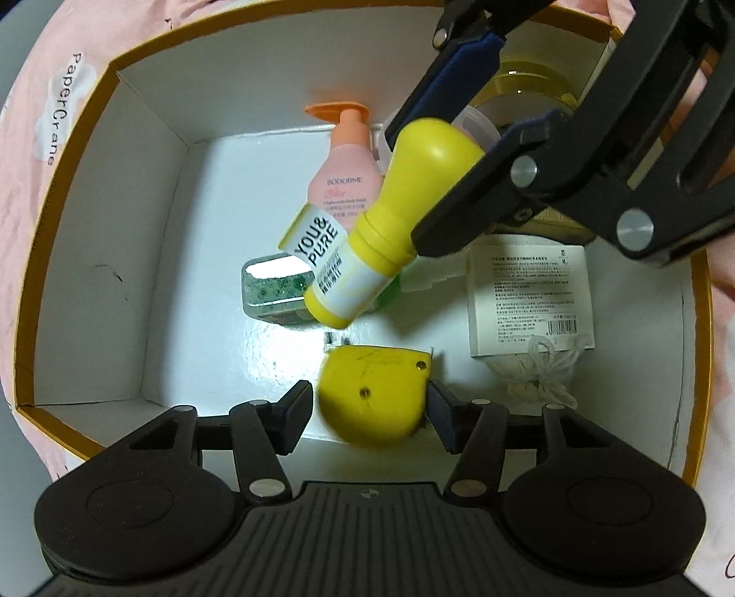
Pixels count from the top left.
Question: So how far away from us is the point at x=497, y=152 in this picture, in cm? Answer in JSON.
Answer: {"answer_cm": 7}

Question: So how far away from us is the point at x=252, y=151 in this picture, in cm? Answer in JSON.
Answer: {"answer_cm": 22}

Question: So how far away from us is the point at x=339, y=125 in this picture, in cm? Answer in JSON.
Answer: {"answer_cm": 19}

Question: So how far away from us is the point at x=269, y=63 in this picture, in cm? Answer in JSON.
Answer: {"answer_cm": 16}

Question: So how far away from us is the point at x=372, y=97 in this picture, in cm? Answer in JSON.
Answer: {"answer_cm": 19}

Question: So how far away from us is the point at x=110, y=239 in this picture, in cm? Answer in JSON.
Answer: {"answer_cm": 17}

